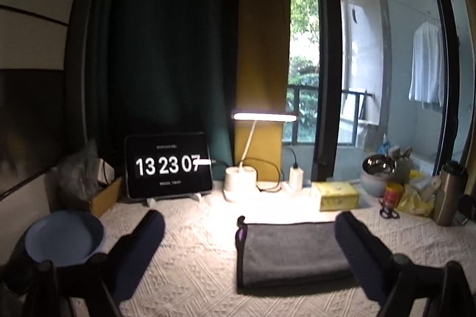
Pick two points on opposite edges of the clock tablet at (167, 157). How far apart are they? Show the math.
Physical size ≈ 18.3 cm
Opposite edges: (166, 133), (170, 197)
Size in the image = √((170 − 166)² + (197 − 133)²) = 64 px
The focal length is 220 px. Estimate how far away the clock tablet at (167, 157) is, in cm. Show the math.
Depth = focal length × physical size ÷ size in the image = 220 × 18.3 ÷ 64 = 62.9 cm
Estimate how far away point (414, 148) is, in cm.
206.6
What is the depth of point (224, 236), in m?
0.446
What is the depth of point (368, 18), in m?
1.969
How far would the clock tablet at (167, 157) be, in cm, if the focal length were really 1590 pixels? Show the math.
Depth = focal length × physical size ÷ size in the image = 1590 × 18.3 ÷ 64 = 454.6 cm
